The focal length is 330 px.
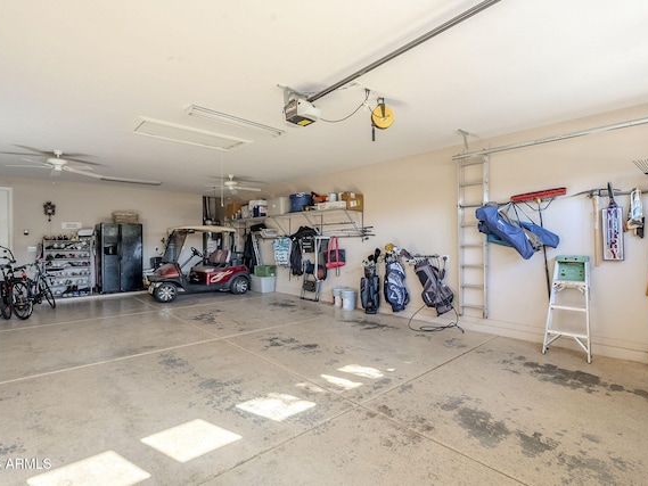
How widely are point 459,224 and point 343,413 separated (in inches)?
128

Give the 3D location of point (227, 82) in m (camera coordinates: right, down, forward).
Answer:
(-0.82, -1.37, 2.87)

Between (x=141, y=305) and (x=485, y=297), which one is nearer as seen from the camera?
(x=485, y=297)

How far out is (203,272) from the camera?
7.26 metres

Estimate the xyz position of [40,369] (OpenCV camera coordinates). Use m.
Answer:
(-2.75, 1.23, 3.32)

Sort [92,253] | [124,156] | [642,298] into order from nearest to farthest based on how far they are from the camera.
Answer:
[642,298] → [124,156] → [92,253]

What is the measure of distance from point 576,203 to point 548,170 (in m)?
0.50

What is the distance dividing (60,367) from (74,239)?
17.4 feet

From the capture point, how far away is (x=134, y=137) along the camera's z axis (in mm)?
4359

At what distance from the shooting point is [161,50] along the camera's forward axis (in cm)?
239

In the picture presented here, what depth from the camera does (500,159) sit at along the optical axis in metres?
4.32

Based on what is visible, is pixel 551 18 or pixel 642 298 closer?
pixel 551 18

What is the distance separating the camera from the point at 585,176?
3.63 meters

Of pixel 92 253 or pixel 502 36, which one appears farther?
pixel 92 253

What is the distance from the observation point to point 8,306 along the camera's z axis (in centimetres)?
546

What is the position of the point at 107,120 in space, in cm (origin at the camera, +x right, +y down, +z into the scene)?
(-238, -136, 376)

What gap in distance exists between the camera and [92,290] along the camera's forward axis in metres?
7.94

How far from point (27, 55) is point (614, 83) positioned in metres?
4.69

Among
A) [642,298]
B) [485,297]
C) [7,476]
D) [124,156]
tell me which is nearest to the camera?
[7,476]

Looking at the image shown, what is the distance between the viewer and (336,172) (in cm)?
661

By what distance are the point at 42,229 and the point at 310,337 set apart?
6855 mm

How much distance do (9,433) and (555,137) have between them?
17.7 feet

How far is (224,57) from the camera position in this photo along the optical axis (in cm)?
248
